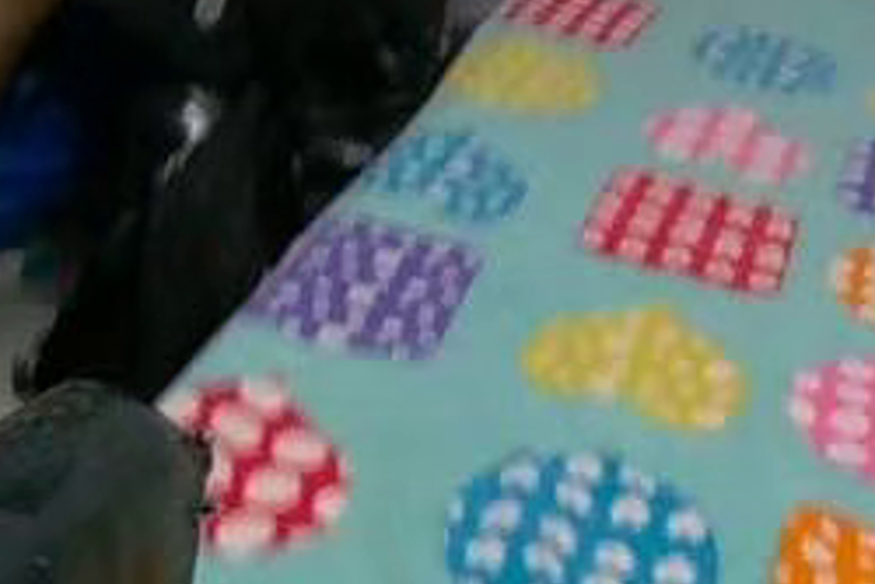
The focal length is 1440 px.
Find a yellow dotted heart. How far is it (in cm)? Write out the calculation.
Pixel: (638, 361)
Edge pixels: (542, 331), (744, 389)
Apparent span = sqrt((744 - 542)^2 + (389 - 331)^2) = 210 px
Real span ≈ 11.3 cm
Distance from the camera = focal length * real span / apparent span = 1440 * 11.3 / 210 = 77.5 cm
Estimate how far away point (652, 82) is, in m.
1.103
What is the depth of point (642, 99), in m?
1.074
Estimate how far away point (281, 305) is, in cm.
75.9
